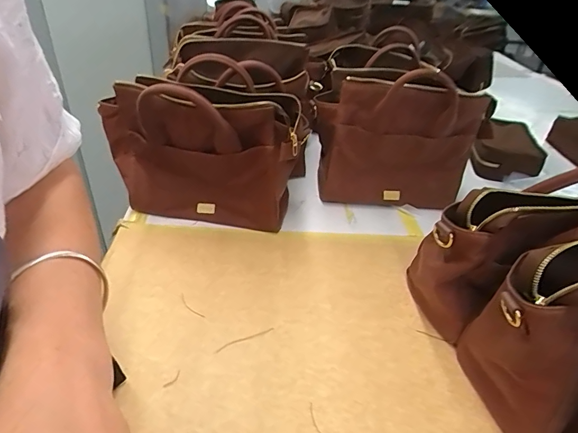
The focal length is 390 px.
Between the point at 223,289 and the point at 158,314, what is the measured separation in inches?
3.38

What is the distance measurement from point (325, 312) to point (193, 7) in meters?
1.063

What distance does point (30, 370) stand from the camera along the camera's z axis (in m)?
0.179

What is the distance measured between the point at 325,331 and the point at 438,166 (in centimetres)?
36.1

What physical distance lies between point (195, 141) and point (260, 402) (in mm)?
338

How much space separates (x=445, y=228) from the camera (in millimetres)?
417

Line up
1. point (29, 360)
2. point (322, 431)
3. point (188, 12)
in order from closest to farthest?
point (29, 360) → point (322, 431) → point (188, 12)

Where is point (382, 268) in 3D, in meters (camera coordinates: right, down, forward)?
(0.136, 0.076, 0.574)

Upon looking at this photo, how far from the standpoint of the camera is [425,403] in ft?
1.363

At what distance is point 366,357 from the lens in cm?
45.4

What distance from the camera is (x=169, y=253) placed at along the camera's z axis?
555mm

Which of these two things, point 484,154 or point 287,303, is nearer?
point 287,303

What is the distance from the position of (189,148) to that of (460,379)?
1.469 feet

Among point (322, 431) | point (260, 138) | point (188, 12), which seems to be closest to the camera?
point (322, 431)

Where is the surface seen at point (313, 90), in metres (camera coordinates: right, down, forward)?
(0.042, -0.221, 0.690)

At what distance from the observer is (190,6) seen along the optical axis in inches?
45.74

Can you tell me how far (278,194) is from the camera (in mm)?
577

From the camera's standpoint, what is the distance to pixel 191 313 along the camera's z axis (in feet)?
1.572

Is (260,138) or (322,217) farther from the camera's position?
(322,217)

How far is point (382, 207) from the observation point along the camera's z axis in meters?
0.691

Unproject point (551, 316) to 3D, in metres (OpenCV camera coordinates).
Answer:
(0.208, 0.079, 0.312)

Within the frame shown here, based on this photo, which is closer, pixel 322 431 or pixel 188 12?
pixel 322 431

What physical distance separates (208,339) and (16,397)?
289 millimetres
